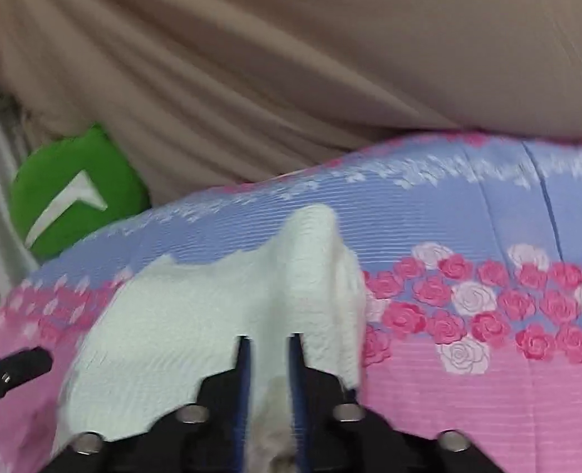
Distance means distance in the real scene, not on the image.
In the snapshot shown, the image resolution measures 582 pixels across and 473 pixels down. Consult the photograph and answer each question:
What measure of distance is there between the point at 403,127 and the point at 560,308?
31.4 centimetres

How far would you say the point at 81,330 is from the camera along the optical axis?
347mm

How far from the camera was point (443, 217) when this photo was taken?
0.311 meters

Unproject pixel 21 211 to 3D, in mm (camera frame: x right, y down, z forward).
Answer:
(-563, -65, 566)

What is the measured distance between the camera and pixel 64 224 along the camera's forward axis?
58.1 centimetres

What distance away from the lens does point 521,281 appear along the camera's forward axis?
0.750 feet

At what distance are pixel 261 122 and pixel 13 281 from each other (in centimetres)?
61.0

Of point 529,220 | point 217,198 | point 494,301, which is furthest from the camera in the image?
point 217,198

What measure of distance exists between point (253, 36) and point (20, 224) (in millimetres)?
606

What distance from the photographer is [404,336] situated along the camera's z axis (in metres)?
0.233

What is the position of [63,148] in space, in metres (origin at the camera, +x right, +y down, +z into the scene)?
(-0.444, -0.185, 0.562)

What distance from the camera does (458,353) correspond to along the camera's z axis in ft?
0.679

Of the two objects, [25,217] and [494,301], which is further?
[25,217]

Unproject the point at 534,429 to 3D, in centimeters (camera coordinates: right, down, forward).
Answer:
(14.8, 10.9, 14.3)

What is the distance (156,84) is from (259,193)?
0.255 meters

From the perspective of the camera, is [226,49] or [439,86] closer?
[439,86]

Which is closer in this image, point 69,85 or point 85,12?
point 85,12

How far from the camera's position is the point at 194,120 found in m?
0.520

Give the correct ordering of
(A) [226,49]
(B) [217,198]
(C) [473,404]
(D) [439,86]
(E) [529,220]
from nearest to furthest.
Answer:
(C) [473,404]
(E) [529,220]
(D) [439,86]
(A) [226,49]
(B) [217,198]

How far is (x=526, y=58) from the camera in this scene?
0.272m

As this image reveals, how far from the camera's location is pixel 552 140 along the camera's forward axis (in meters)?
0.345

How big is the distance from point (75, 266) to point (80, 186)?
182 mm

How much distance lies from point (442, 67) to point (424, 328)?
284mm
